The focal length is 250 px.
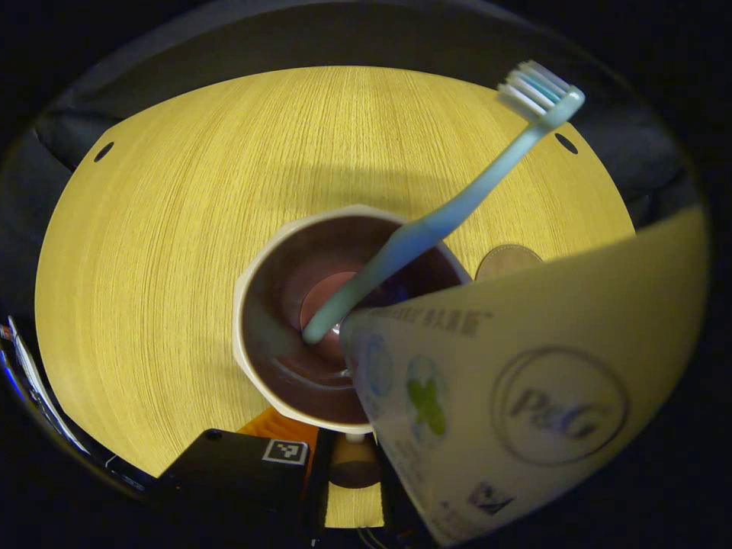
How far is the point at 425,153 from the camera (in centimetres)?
29.3

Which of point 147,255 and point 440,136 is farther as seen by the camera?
point 440,136

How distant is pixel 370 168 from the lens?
27.6 centimetres

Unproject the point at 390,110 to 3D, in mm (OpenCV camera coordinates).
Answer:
(41, -293, 300)

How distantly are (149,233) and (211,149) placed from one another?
154 millimetres

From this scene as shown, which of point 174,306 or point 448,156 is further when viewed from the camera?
point 448,156

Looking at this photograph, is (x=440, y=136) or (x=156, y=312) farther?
(x=440, y=136)

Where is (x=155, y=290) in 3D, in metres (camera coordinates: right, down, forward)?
(-0.250, 0.019, 0.211)

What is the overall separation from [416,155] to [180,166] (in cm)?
32.9

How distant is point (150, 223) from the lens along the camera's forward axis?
0.220 m

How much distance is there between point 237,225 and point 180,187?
0.396 ft

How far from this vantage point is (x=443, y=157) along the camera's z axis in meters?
0.297

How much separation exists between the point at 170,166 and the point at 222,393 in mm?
350

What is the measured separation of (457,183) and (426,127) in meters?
0.120

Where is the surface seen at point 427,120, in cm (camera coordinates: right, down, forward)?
(10.0, -27.7, 30.6)

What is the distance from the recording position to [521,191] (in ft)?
1.015

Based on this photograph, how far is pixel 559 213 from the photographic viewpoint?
32.4 cm

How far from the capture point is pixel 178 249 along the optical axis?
0.223 meters

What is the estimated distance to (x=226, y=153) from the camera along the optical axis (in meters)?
0.246

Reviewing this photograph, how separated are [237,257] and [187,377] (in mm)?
174

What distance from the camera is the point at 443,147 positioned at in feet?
0.986
